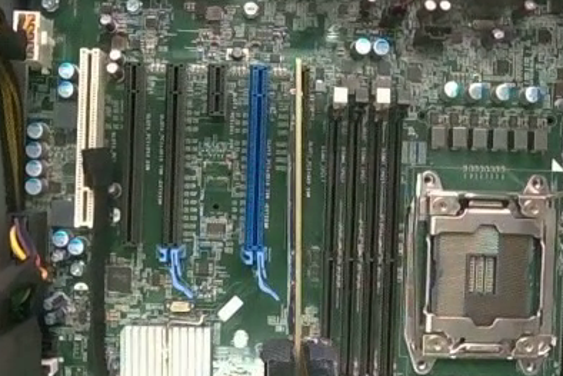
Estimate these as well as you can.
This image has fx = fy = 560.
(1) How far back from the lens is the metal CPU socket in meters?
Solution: 0.284 metres
